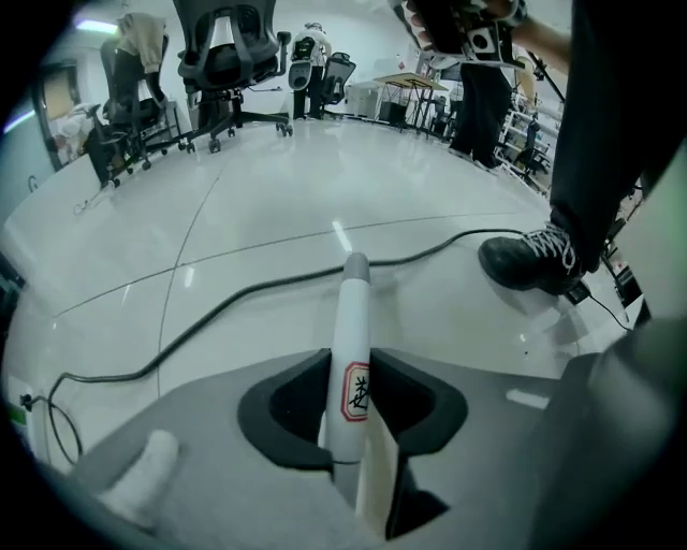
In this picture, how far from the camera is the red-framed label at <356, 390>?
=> 8.0 cm
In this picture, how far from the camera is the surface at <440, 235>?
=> 22.6 cm
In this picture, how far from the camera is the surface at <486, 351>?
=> 12.4 cm
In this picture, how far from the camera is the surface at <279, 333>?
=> 12.2 cm
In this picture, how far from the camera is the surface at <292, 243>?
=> 18.6 cm
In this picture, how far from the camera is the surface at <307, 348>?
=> 11.8 cm
